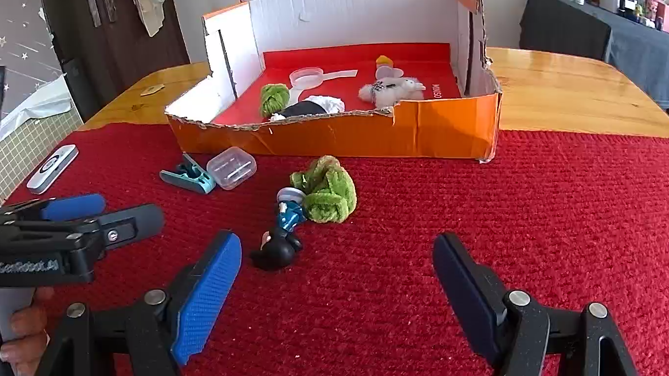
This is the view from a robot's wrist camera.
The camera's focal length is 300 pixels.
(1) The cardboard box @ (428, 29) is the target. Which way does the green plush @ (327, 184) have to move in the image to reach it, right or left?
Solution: right
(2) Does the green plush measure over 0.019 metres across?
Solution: Yep
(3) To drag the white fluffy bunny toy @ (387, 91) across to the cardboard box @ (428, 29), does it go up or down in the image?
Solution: up
